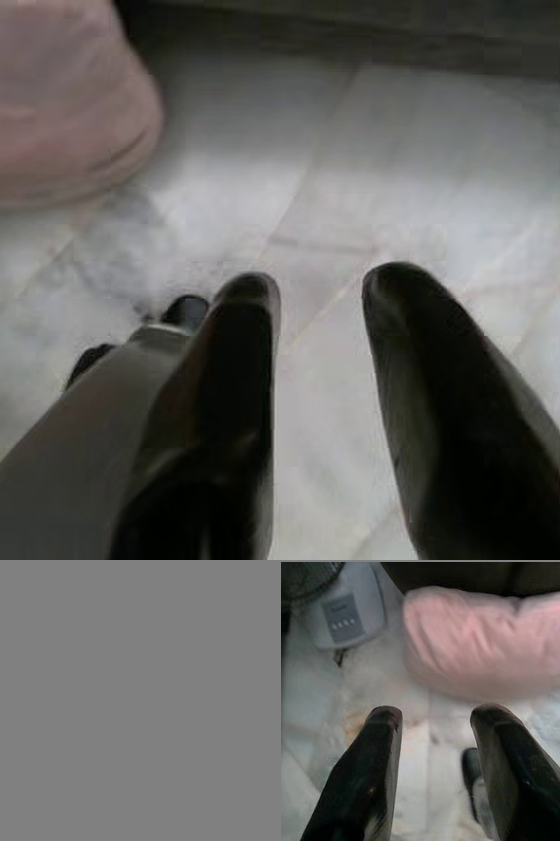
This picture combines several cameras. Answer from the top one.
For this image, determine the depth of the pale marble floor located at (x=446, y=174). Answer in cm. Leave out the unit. 63.0
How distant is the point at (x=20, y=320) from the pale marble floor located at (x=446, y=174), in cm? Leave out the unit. 58.9
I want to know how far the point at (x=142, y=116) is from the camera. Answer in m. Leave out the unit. 0.414
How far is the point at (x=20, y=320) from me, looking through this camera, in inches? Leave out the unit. 22.9
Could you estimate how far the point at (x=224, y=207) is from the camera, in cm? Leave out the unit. 60.0
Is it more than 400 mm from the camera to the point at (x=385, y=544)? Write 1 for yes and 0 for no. 1
